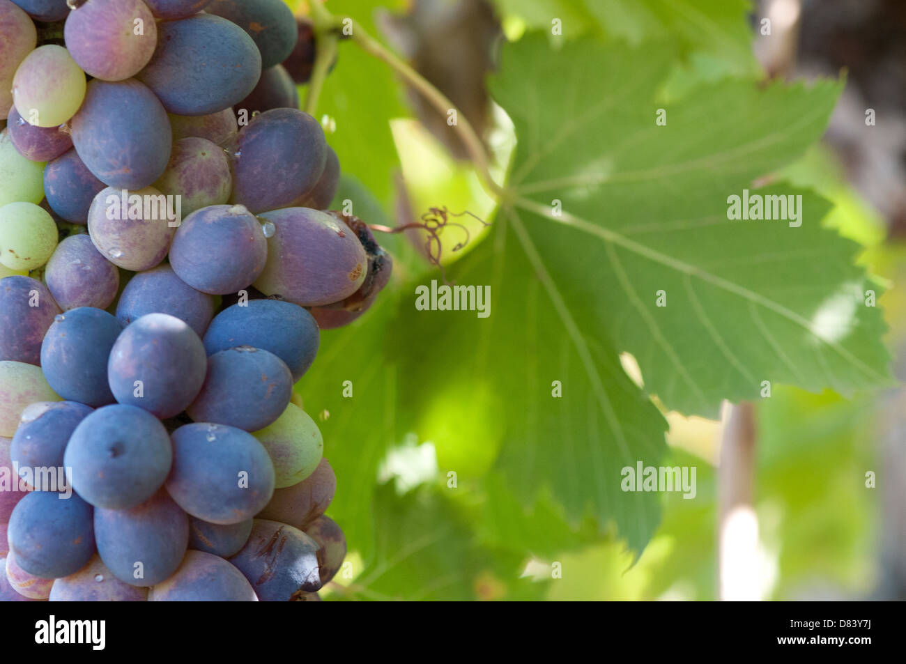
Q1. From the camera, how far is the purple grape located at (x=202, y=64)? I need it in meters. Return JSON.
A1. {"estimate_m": 0.201}

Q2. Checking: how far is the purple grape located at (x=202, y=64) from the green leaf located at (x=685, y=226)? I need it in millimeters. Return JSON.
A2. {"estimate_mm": 140}

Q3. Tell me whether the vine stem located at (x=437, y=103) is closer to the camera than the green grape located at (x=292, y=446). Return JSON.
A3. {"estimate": false}

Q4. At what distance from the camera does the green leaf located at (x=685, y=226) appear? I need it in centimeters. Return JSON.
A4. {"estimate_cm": 29.2}

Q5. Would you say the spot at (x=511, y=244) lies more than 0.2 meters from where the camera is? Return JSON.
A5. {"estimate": true}

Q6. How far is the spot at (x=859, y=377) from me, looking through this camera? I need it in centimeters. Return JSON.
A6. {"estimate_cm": 26.8}

